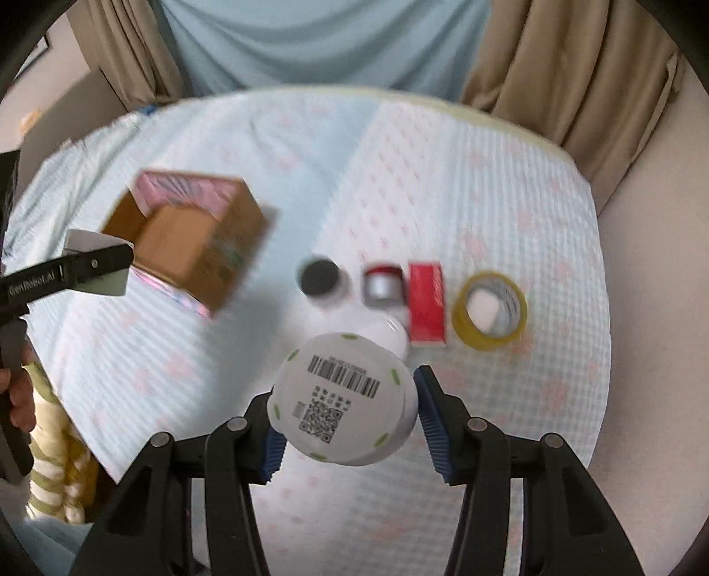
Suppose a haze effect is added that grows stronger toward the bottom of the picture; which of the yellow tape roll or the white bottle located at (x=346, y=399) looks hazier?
The white bottle
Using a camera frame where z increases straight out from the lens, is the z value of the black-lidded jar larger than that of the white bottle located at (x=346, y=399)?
Yes
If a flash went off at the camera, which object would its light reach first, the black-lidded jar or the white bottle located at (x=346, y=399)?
The white bottle
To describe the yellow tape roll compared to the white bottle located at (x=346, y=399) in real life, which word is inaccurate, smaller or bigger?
Smaller
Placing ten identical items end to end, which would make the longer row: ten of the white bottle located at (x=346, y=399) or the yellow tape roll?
The yellow tape roll
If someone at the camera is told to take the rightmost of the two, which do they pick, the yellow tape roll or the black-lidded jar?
The yellow tape roll
